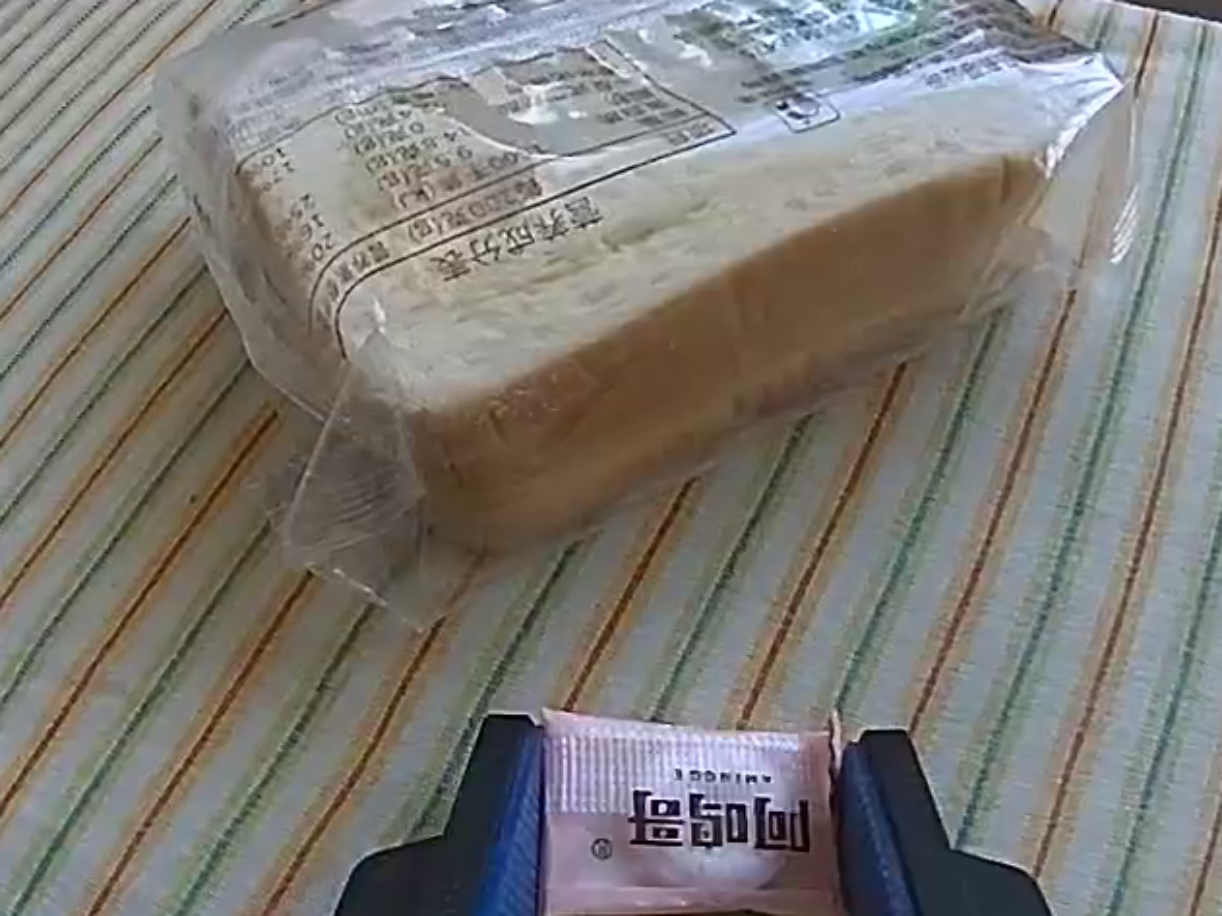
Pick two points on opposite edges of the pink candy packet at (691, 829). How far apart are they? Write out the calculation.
Actual size ~ 2.0 cm
Endpoints: (691, 914), (692, 728)
Size in pixels = sqrt((692 - 691)**2 + (914 - 728)**2) = 186 px
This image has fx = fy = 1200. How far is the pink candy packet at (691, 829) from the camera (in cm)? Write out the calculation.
Depth = focal length * actual size / size in pixels = 1200 * 2.0 / 186 = 12.9 cm
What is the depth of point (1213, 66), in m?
0.200
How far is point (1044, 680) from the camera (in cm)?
13.4
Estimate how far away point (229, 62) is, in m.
0.150
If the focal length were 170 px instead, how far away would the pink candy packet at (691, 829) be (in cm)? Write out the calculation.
Depth = focal length * actual size / size in pixels = 170 * 2.0 / 186 = 1.8 cm
